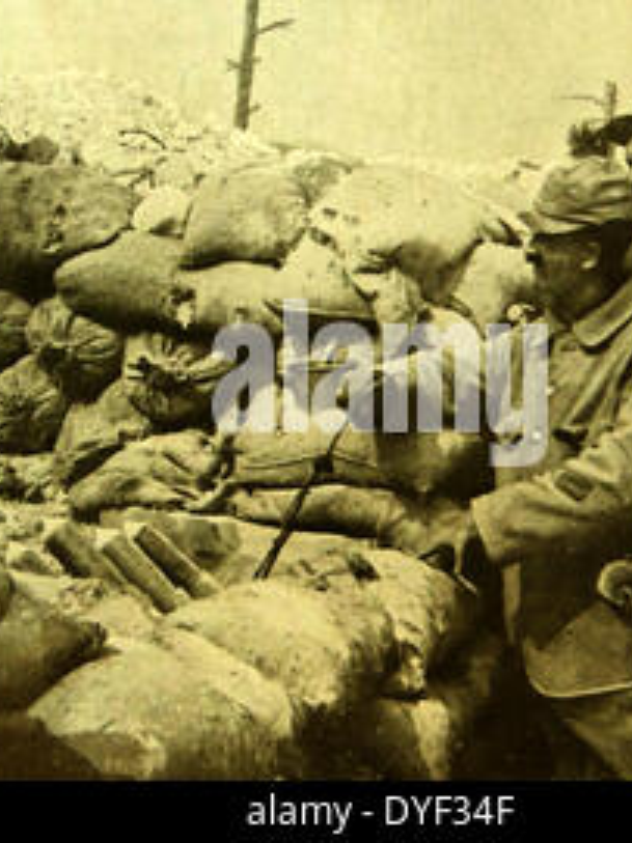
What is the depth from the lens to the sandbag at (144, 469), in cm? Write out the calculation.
Edge pixels: (66, 492), (220, 478)
True size parallel to the image plane ≈ 36.5 cm
Size in the image = √((220 - 66)² + (492 - 478)²) = 155 px
Focal length ≈ 1580 px
Depth = focal length · true size / size in the image = 1580 · 36.5 / 155 = 372.1 cm
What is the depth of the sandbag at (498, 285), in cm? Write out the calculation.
Edge pixels: (483, 242), (483, 328)
True size parallel to the image plane ≈ 20.9 cm
Size in the image = 328 - 242 = 86 px
Depth = focal length · true size / size in the image = 1580 · 20.9 / 86 = 384.0 cm
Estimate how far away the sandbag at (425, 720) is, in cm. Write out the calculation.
Edge pixels: (361, 743), (503, 660)
True size parallel to the image plane ≈ 32.8 cm
Size in the image = √((503 - 361)² + (743 - 660)²) = 164 px
Depth = focal length · true size / size in the image = 1580 · 32.8 / 164 = 316.0 cm
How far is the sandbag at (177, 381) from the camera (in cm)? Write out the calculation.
Edge pixels: (123, 365), (234, 365)
True size parallel to the image plane ≈ 27.1 cm
Size in the image = 234 - 123 = 111 px
Depth = focal length · true size / size in the image = 1580 · 27.1 / 111 = 385.7 cm
